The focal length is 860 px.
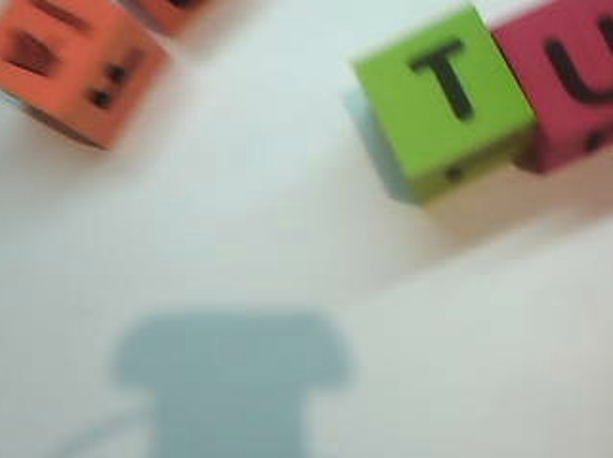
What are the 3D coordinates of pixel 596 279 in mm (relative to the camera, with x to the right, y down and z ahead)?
(110, 19, 328)

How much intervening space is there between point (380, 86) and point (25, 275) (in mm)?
178

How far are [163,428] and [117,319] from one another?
4.9 centimetres

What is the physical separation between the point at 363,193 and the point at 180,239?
80mm

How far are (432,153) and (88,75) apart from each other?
13.9 centimetres

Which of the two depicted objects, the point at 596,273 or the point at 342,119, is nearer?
the point at 596,273

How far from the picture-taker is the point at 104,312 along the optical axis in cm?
36.8

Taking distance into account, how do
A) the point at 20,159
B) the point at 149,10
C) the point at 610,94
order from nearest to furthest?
the point at 610,94, the point at 149,10, the point at 20,159

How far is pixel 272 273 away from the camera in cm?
35.6

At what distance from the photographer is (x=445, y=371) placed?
0.333m

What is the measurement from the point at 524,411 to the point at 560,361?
0.075 feet

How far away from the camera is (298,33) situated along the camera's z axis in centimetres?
37.6

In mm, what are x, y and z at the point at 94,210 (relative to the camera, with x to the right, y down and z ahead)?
(-92, -8, 379)

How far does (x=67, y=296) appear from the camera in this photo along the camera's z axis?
14.69 inches

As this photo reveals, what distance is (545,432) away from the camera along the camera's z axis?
1.054 feet

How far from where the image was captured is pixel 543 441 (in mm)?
321

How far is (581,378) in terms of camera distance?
32.2 centimetres

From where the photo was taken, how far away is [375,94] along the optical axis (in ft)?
1.015

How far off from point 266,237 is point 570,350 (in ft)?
0.417

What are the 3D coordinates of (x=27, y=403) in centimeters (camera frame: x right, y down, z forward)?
(-11.5, 7.2, 36.7)

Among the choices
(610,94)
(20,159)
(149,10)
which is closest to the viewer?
(610,94)

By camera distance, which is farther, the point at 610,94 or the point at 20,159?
the point at 20,159

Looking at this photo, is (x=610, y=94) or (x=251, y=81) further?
(x=251, y=81)
